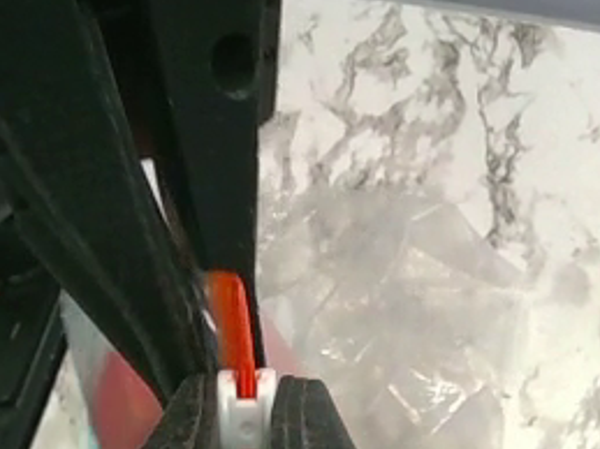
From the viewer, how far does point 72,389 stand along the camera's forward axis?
1.625 ft

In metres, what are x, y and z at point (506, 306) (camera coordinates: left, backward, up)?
(-0.117, -0.516, -0.047)

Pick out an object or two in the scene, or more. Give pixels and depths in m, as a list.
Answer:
- white zipper slider (244, 403): 0.137 m

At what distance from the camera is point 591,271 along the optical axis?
20.74 inches

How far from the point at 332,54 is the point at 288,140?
7.7 centimetres

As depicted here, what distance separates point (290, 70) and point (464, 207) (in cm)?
15.2

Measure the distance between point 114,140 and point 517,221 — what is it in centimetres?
43.7

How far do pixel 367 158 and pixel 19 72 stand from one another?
1.484 ft

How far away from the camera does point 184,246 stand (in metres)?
0.15

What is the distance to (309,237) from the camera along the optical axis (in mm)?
544

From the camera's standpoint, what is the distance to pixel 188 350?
153 mm

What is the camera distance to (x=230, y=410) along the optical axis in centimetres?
13.6

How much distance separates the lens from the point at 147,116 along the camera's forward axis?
0.14 metres

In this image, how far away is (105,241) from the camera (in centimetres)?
14.3

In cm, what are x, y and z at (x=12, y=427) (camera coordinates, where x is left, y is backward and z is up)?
(15.5, -48.4, -10.9)
